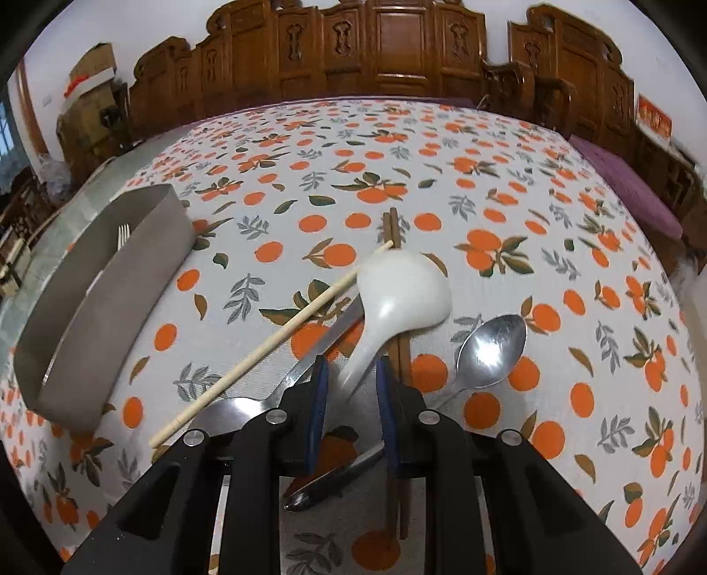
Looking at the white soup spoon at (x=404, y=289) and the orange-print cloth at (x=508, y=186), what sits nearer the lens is the white soup spoon.
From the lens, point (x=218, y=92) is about nine hundred seventy-four millimetres away.
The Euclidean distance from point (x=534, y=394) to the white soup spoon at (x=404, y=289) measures ninety millimetres.
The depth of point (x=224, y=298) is one hundred sixty-six millimetres.
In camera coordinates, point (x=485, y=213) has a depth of two hundred millimetres.
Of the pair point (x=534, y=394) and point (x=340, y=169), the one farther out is point (x=340, y=169).
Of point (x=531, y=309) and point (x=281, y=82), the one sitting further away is point (x=281, y=82).
